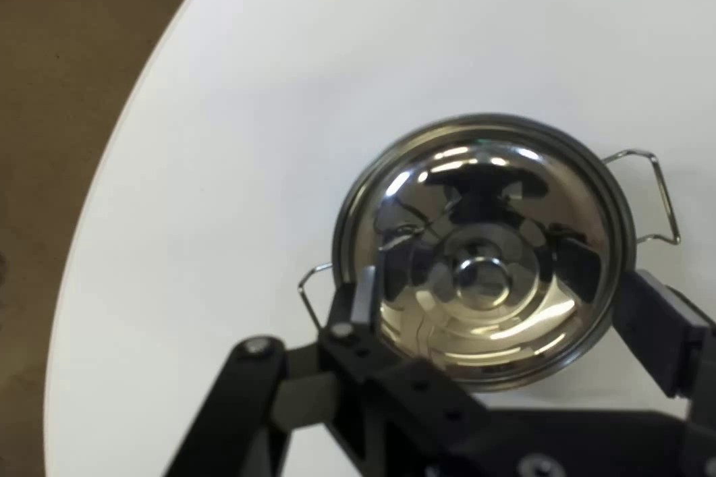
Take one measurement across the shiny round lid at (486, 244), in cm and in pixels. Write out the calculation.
Real size ≈ 9.7 cm
Edges: (358, 179), (607, 306)
Apparent size = √((607 − 358)² + (306 − 179)²) = 280 px
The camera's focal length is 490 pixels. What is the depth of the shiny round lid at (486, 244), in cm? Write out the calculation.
Distance from the camera = focal length × real size ÷ apparent size = 490 × 9.7 ÷ 280 = 17.0 cm
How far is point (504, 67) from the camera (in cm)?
18.9
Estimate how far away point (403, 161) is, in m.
0.17
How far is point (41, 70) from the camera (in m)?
1.07
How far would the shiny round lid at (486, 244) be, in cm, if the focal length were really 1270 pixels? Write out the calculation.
Distance from the camera = focal length × real size ÷ apparent size = 1270 × 9.7 ÷ 280 = 44.0 cm
